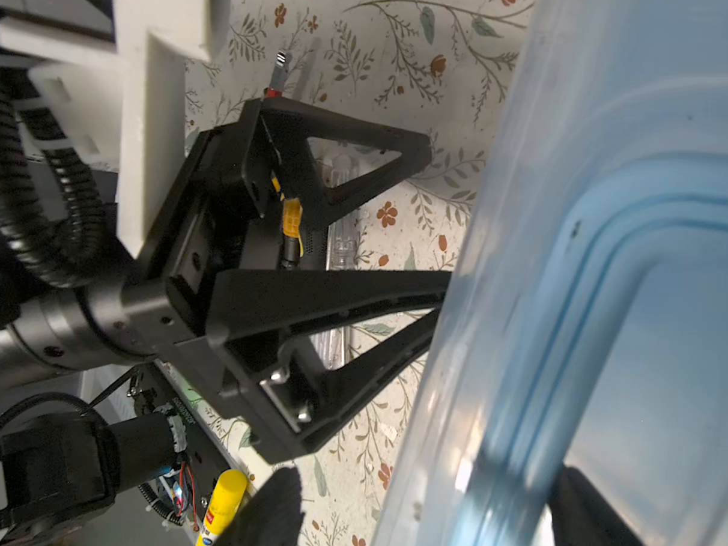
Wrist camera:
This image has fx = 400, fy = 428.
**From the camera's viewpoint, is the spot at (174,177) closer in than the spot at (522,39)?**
Yes.

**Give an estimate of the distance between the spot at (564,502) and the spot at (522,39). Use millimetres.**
About 207 millimetres apart.

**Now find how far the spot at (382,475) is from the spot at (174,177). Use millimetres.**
It comes to 228 millimetres.

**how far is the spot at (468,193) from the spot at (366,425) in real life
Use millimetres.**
I'd say 170 millimetres.

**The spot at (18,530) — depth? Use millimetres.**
Close to 370 millimetres.

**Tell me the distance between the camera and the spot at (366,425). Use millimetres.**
The spot at (366,425) sits about 296 millimetres away.

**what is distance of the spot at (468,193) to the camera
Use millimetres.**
The camera is 231 millimetres from the spot at (468,193).

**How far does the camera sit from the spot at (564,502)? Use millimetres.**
I'd say 80 millimetres.

